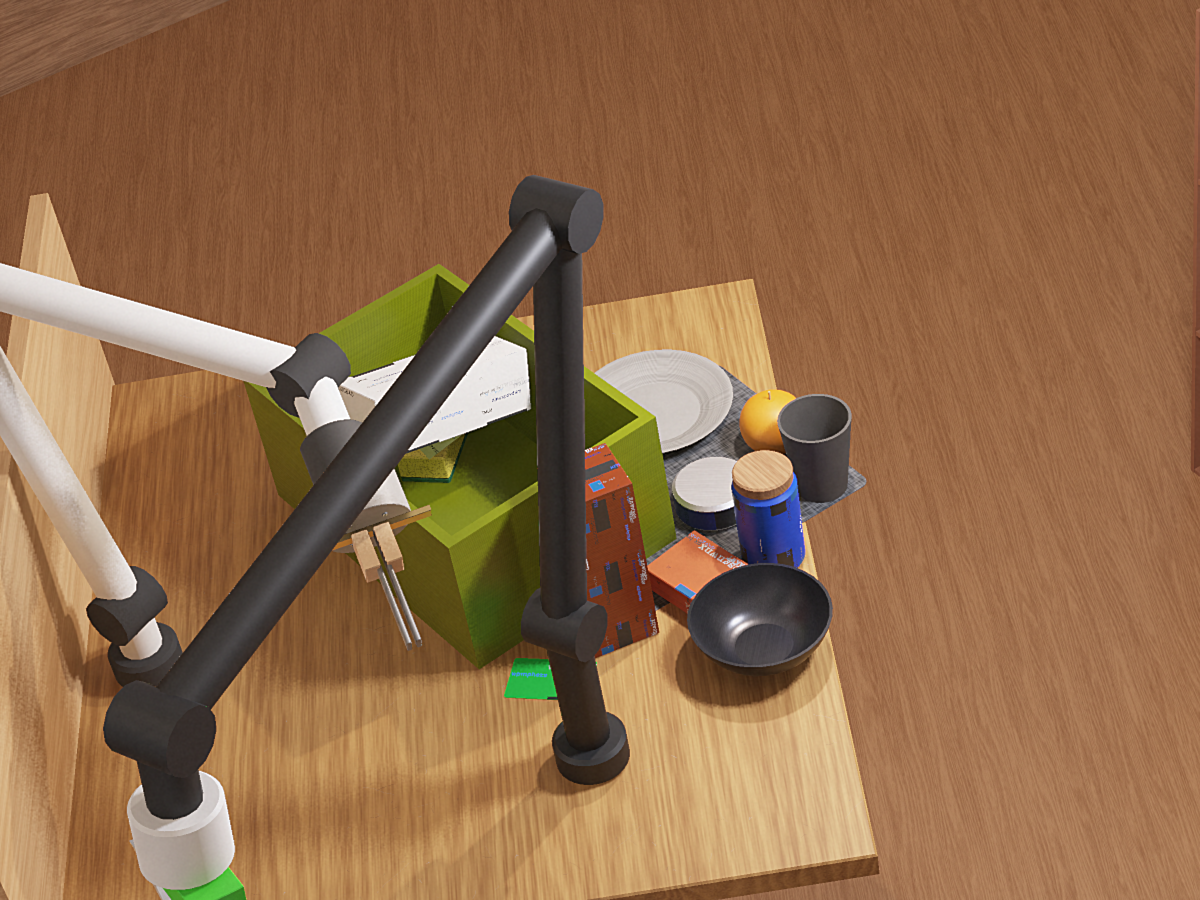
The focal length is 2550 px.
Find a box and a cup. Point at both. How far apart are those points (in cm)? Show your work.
Box: at (689, 569), depth ~ 259.4 cm
Cup: at (817, 445), depth ~ 261.5 cm
Gap across the image ~ 18.2 cm
Depth gap = 261.5 - 259.4 = 2.1 cm
Total distance = sqrt(gap across the image**2 + depth gap**2) = sqrt(18.2**2 + 2.1**2) = 18.3 cm
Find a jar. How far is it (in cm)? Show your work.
Location: (767, 509)
Opposite edges: (759, 451), (773, 562)
Apparent size = sqrt((773 - 759)**2 + (562 - 451)**2) = 112 px
Actual size ~ 11.4 cm
Distance from the camera = focal length * actual size / apparent size = 2550 * 11.4 / 112 = 259.6 cm
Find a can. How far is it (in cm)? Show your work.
Location: (705, 494)
Opposite edges: (673, 493), (731, 494)
Apparent size = sqrt((731 - 673)**2 + (494 - 493)**2) = 58 px
Actual size ~ 6.1 cm
Distance from the camera = focal length * actual size / apparent size = 2550 * 6.1 / 58 = 268.2 cm
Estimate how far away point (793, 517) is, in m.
2.565
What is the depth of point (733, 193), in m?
4.322
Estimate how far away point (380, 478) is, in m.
1.972
